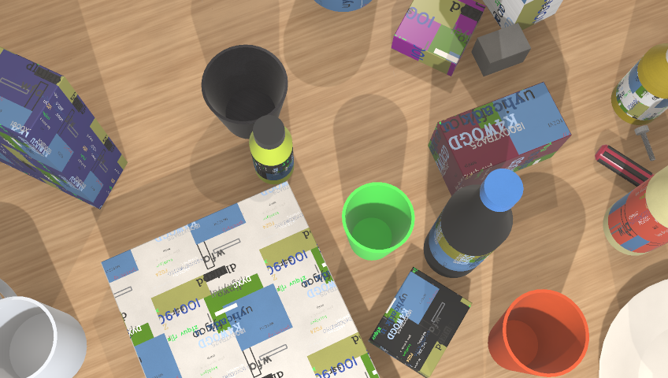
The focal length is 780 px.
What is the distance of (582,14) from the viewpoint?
89.4 centimetres

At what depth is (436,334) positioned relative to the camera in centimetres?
76.0

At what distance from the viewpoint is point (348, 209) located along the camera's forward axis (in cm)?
74.4

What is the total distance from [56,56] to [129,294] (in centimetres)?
30.2

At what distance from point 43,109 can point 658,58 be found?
0.575m

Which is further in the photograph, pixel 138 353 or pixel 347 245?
pixel 347 245

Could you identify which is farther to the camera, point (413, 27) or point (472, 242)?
point (413, 27)

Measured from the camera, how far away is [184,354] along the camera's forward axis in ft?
2.359

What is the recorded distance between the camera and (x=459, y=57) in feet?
2.765

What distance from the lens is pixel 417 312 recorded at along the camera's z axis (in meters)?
0.766

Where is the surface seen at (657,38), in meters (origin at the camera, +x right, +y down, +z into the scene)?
(0.369, -0.171, 0.887)

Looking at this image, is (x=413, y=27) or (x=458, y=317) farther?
(x=413, y=27)

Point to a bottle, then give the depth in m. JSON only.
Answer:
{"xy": [473, 224], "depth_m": 0.646}

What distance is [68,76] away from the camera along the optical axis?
0.857 meters

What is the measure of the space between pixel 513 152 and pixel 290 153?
0.723 ft

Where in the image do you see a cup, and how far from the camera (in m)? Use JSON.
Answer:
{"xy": [244, 87], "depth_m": 0.848}

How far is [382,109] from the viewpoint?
855mm

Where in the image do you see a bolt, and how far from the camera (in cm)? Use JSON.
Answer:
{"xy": [645, 139], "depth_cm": 84.2}

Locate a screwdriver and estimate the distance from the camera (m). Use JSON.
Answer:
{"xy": [622, 165], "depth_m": 0.821}

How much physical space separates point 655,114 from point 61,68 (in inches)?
25.50

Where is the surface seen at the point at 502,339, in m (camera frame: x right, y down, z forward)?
(0.148, 0.132, 0.679)
